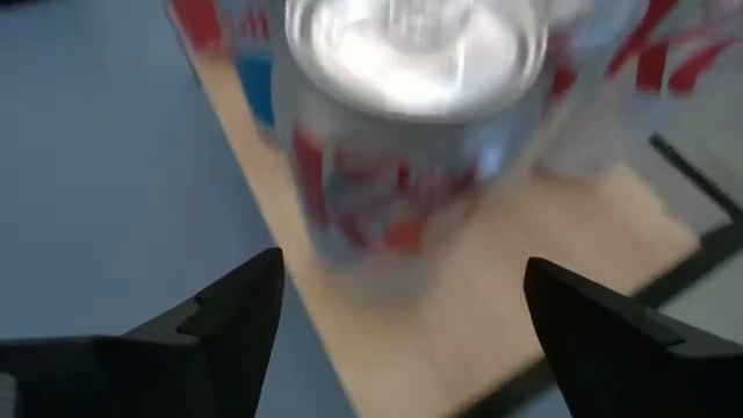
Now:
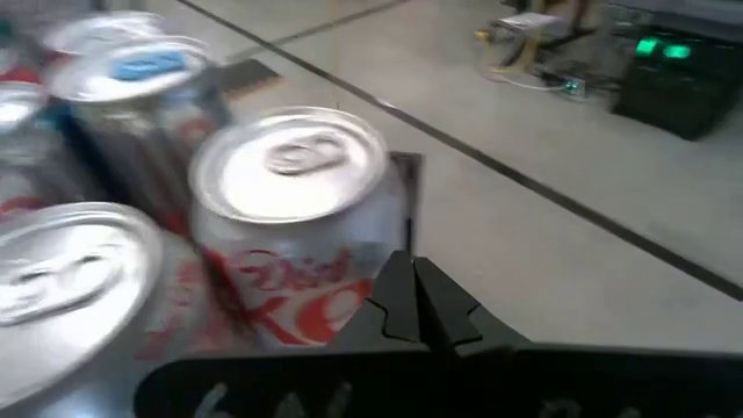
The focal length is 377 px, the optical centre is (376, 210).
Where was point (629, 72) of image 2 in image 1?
out of view
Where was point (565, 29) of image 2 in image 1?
out of view
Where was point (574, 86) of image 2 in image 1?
out of view
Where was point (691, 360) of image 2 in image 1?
on the gripper
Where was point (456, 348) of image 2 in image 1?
on the gripper
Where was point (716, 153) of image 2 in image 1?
out of view
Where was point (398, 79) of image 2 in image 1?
out of view
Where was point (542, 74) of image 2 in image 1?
out of view
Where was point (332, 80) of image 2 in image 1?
out of view
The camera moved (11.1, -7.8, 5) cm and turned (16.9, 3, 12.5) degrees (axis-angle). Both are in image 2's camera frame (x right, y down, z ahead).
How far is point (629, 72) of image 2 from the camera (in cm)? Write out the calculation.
Match in image 1: out of view, so can't triangulate
Estimated depth ≈ 197.7 cm
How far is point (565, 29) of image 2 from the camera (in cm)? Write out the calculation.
Match in image 1: out of view, so can't triangulate
Estimated depth ≈ 253.3 cm
